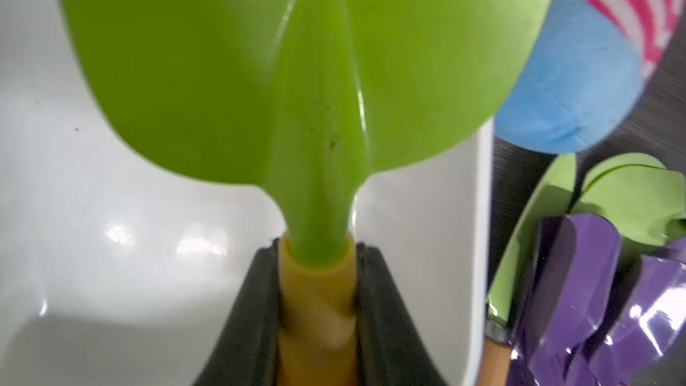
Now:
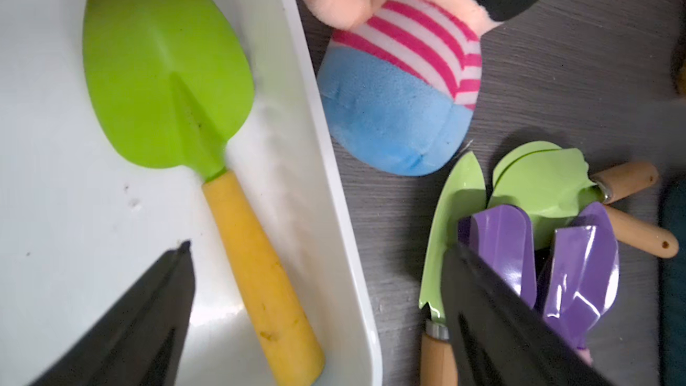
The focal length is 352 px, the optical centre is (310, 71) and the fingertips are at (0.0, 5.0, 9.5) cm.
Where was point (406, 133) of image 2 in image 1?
[575, 95]
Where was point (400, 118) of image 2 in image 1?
[575, 72]
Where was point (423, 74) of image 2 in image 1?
[622, 22]
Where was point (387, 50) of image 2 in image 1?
out of view
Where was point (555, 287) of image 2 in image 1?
[625, 315]
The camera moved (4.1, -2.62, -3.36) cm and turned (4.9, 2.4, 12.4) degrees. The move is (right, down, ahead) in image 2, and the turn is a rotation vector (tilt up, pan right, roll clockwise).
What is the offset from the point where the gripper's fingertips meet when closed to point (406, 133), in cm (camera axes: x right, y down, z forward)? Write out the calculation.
Match in image 1: (575, 95)
Lens distortion: small
Without the rotation = (575, 95) rotated by (-4.9, -2.4, -12.4) degrees = (555, 69)
Disparity in x = 555 - 406 = 149 px
Pixels from centre = 555 - 310 = 245 px
Depth = (focal length · move right - pixels from centre · move ahead) / disparity = (352 · 4.1 - 245 · (-3.36)) / 149 = (1443.2 - (-823.2)) / 149 = 2266.4 / 149 = 15.2 cm
Right of the camera ≈ 4.1 cm
Down from the camera ≈ 2.5 cm
From the fingertips = (right, down, depth) - fingertips = (4.1, 2.5, 15.2) - (0.0, 5.0, 9.5) = (4.1, -2.5, 5.7) cm
Between the fingers? no
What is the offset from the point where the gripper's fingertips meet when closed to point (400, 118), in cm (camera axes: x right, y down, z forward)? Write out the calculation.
Match in image 1: (575, 72)
Lens distortion: small
Without the rotation = (575, 72) rotated by (-4.9, -2.4, -12.4) degrees = (549, 48)
Disparity in x = 549 - 400 = 149 px
Pixels from centre = 549 - 310 = 239 px
Depth = (focal length · move right - pixels from centre · move ahead) / disparity = (352 · 4.1 - 239 · (-3.36)) / 149 = (1443.2 - (-803.04)) / 149 = 2246.24 / 149 = 15.1 cm
Right of the camera = (x - centre x) · depth / focal length = (400 - 310) · 15.1 / 352 = 3.9 cm
Down from the camera = (y - centre y) · depth / focal length = (118 - 71) · 15.1 / 352 = 2.0 cm
From the fingertips = (right, down, depth) - fingertips = (3.9, 2.0, 15.1) - (0.0, 5.0, 9.5) = (3.9, -3.0, 5.6) cm
Between the fingers? no
